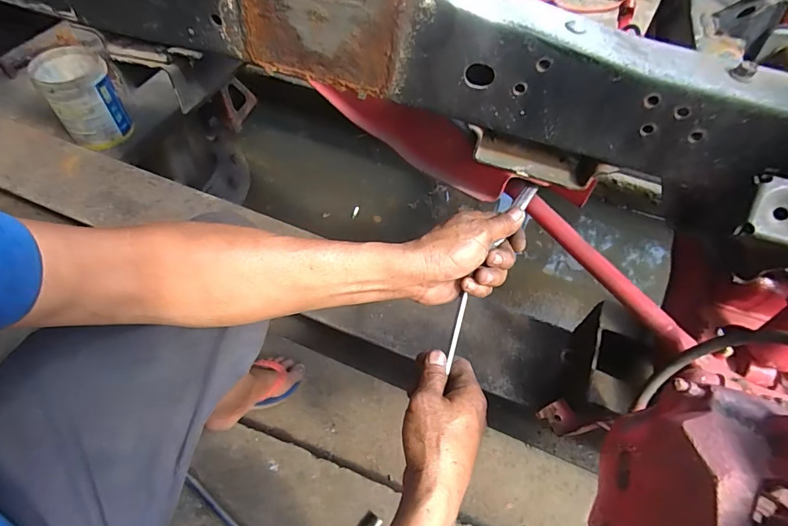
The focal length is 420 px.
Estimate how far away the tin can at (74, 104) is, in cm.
75.9
